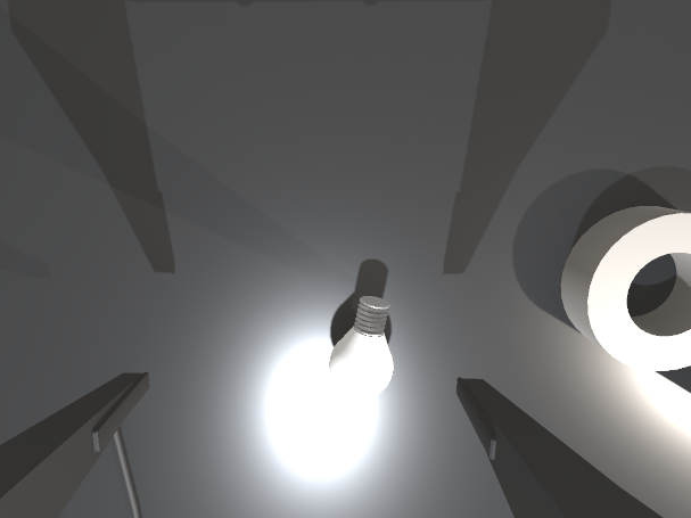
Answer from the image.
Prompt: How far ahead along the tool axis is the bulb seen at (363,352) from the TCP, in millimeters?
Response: 18 millimeters.

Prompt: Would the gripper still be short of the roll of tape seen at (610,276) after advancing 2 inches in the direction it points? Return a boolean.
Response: False

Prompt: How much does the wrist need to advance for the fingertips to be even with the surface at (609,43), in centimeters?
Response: 3.8 centimeters.

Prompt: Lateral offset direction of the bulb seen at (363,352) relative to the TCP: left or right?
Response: Right.

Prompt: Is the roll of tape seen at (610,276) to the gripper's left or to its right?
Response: Right.

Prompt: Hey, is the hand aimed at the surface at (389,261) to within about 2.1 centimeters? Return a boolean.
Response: False

